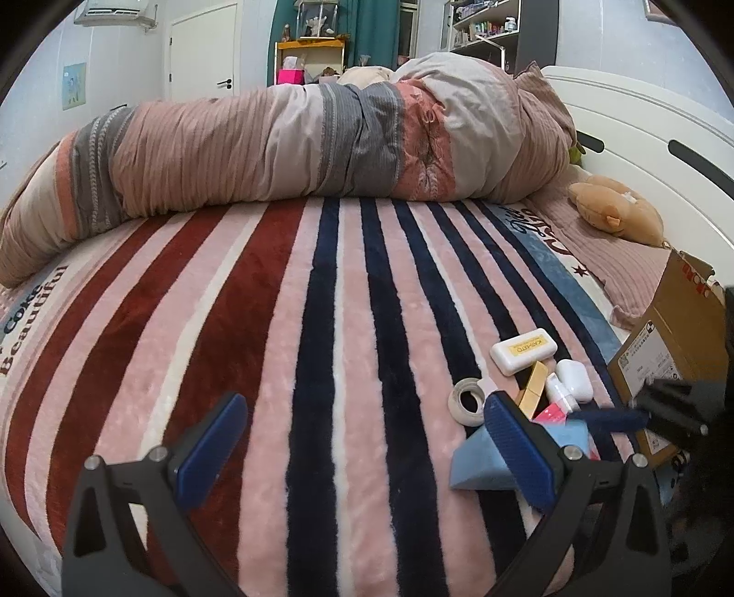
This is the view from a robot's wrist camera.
The striped blanket at 321,368 appears at a camera distance of 24 cm.
Going straight from the pink tube at 550,414 to pixel 274,149 covers 53 cm.
Between the light blue box at 486,463 and the tape roll at 467,401, the one that comes first in depth is the light blue box.
As the crow flies, the light blue box at 486,463 to the gold bar at 534,390 is 13 cm.
Of the gold bar at 534,390 and the pink tube at 550,414, the one with the larger depth is the gold bar.
The depth of the yellow label at 522,350 is 25 cm.
A straight line from the rolled duvet at 297,147 to the yellow label at 522,350 would be 45 cm long.
Relative to the camera, the rolled duvet at 297,147 sits at a depth of 41 cm.
